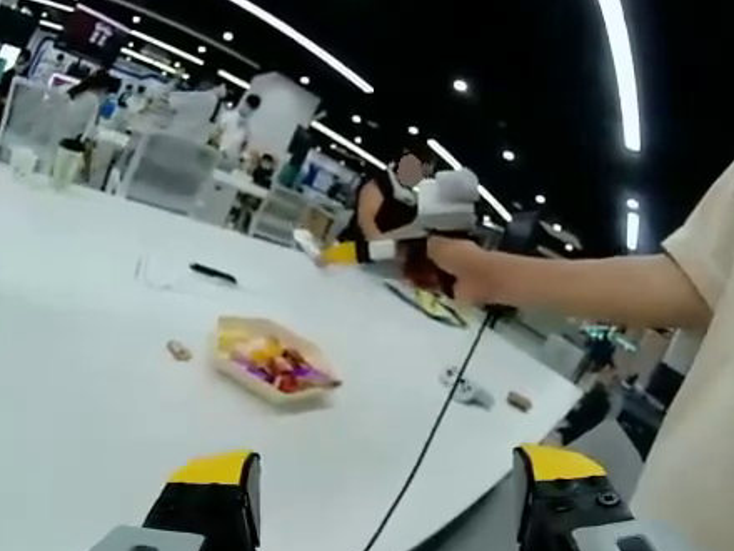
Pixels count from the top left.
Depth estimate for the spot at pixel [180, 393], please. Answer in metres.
About 0.369 metres.
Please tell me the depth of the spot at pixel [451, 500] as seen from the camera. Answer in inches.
Maybe 15.8 inches.
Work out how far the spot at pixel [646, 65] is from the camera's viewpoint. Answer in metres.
Estimated at 1.551 metres.
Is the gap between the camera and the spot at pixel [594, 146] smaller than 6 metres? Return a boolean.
True
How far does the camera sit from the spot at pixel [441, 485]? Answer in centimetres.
43.1 centimetres.
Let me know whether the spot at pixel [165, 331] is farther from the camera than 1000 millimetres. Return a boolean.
False
